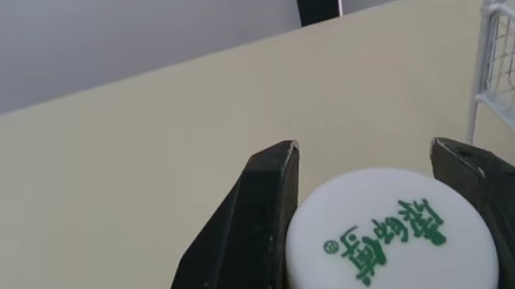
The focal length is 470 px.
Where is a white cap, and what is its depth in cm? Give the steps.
Location: (390, 255)
Edges: (288, 280), (496, 280)
Size in pixels = 496 − 288 = 208 px
Actual size ≈ 2.9 cm
Distance from the camera = focal length × actual size ÷ size in pixels = 470 × 2.9 ÷ 208 = 6.6 cm
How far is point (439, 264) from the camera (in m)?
0.065
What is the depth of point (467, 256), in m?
0.065
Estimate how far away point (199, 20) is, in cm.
69.7
